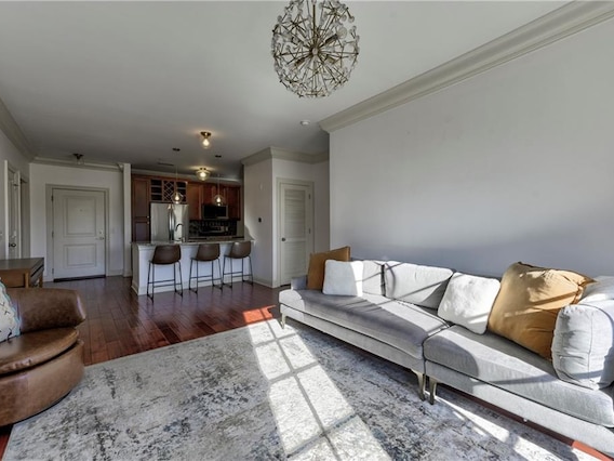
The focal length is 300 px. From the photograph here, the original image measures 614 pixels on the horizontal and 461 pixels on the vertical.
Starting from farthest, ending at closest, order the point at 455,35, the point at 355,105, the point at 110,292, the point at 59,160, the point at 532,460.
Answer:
the point at 59,160, the point at 110,292, the point at 355,105, the point at 455,35, the point at 532,460

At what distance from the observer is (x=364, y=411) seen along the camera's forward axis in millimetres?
1920

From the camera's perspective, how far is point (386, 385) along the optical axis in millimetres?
2227

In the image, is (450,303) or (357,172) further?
(357,172)

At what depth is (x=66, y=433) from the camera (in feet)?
5.59

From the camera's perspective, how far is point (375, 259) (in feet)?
12.1

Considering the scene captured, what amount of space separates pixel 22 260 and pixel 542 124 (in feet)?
19.0

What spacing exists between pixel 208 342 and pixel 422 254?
2.43 metres

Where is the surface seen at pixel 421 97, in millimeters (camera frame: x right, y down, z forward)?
(1197, -1394, 3139)

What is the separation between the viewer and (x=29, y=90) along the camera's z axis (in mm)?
3074

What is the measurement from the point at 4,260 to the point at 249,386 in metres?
3.76

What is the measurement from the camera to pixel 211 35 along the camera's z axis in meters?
2.25

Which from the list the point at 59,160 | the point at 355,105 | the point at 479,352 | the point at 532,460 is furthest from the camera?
the point at 59,160

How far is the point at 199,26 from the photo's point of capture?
2151 mm

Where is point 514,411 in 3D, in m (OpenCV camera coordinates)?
(1.15, 1.01, 1.67)

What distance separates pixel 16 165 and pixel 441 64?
624 centimetres

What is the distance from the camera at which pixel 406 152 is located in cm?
331

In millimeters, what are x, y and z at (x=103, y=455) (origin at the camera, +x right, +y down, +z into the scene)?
(-1085, 1193, 1552)

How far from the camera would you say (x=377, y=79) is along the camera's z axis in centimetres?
301

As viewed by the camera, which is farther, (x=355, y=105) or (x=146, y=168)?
(x=146, y=168)

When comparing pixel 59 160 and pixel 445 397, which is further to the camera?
pixel 59 160

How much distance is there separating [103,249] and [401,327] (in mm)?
7057

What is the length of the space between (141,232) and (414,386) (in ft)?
22.8
